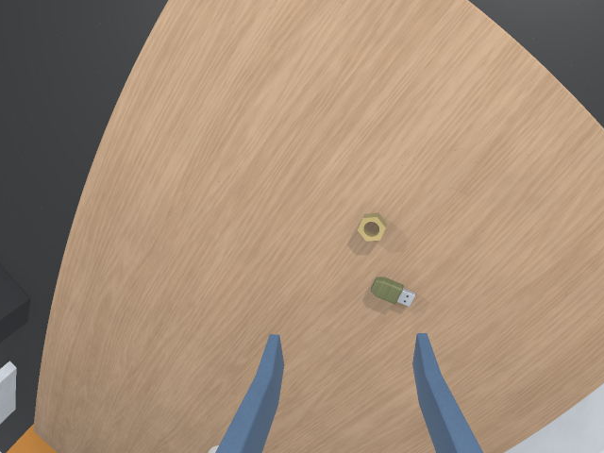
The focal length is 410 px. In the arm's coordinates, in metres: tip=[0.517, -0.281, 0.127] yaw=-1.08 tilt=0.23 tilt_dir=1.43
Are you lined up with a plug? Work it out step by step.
Plug: at (392, 291)
Where the gripper would land: (388, 207)
Gap right in the image: about 0.007 m
Gap up in the image: about -0.068 m
Image right, in the arm's axes = (cos(yaw), sin(yaw)) = (cos(-1.08), sin(-1.08)) = (0.471, -0.882)
Image up, in the arm's axes = (-sin(yaw), cos(yaw)) = (0.882, 0.471)
Move = gap right * image right + gap up * image up = 0.007 * (0.471, -0.882) + (-0.068) * (0.882, 0.471) = (-0.057, -0.038) m
New position = tip + move = (0.517, -0.281) + (-0.057, -0.038) = (0.460, -0.319) m
Distance to move = sqrt((-0.057)^2 + (-0.038)^2) = 0.069 m
Lined up (within 0.02 m)? 0.069 >= 0.02, so no
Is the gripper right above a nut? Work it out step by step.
Nut: at (370, 234)
Where the gripper would land: (388, 207)
Gap right in the image: about -0.014 m
Gap up in the image: about -0.021 m
Image right, in the arm's axes = (cos(yaw), sin(yaw)) = (cos(-1.08), sin(-1.08)) = (0.471, -0.882)
Image up, in the arm's axes = (-sin(yaw), cos(yaw)) = (0.882, 0.471)
Move = gap right * image right + gap up * image up = -0.014 * (0.471, -0.882) + (-0.021) * (0.882, 0.471) = (-0.025, 0.002) m
New position = tip + move = (0.517, -0.281) + (-0.025, 0.002) = (0.492, -0.279) m
Distance to move = sqrt((-0.025)^2 + 0.002^2) = 0.025 m
Lined up (within 0.02 m)? 0.025 >= 0.02, so no
